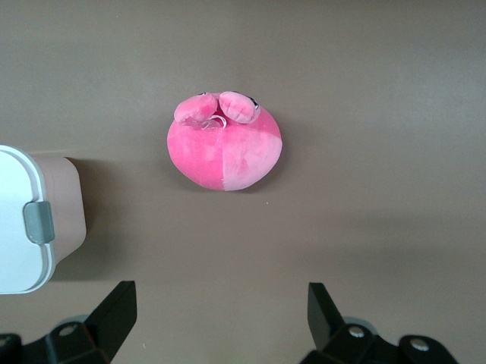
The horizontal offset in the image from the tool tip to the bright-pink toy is 17 millimeters to the left.
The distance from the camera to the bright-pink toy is 418 millimeters.
